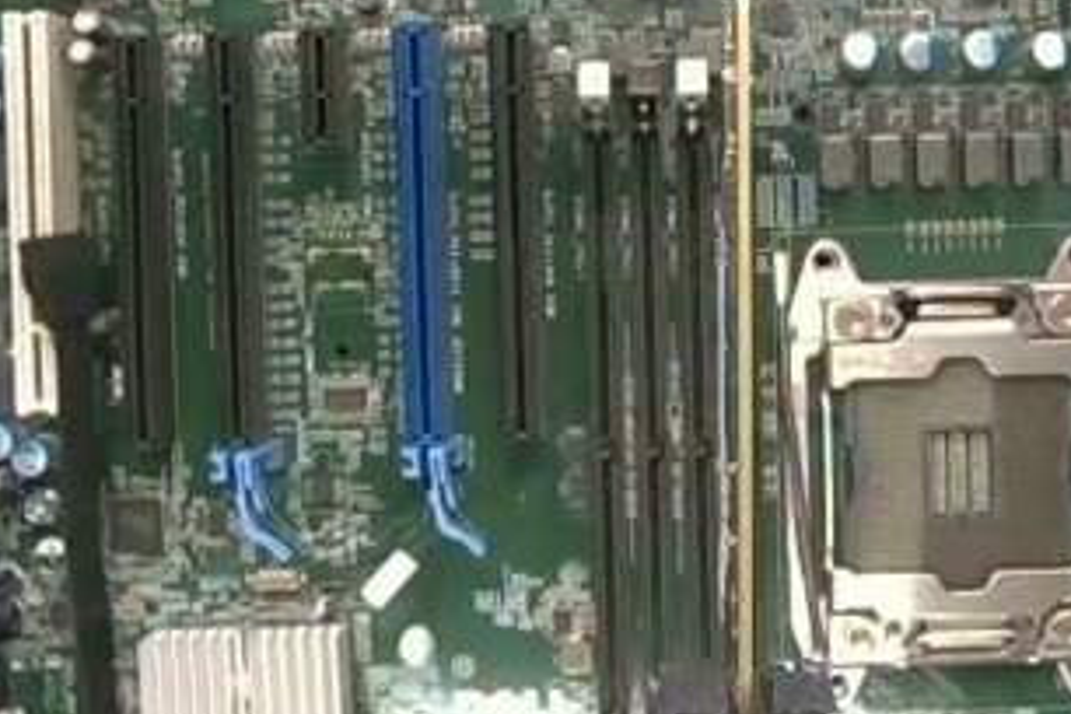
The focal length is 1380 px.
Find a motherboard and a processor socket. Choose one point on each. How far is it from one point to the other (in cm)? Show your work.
Motherboard: at (659, 246), depth: about 30.2 cm
Processor socket: at (957, 446), depth: about 30.3 cm
Difference in the image plane: about 7.9 cm
Depth difference = 30.3 - 30.2 = 0.1 cm
Straight-line distance = sqrt(difference in the image plane^2 + depth difference^2) = sqrt(7.9^2 + 0.1^2) = 7.9 cm
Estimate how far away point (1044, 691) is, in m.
0.306
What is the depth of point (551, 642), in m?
0.306
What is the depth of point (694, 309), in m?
0.301
